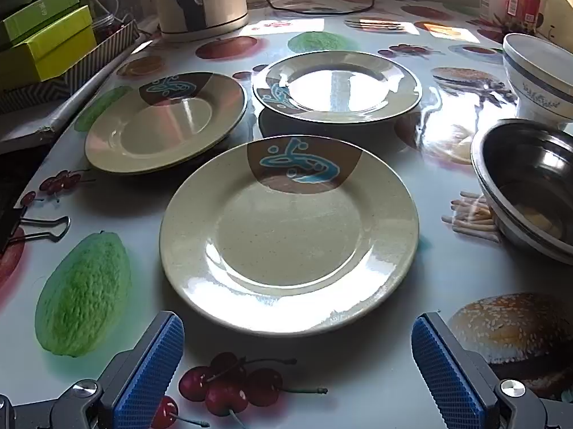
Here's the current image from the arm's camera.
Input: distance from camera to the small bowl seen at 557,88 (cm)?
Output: 20.0 centimetres
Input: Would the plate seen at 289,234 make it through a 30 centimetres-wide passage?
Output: Yes
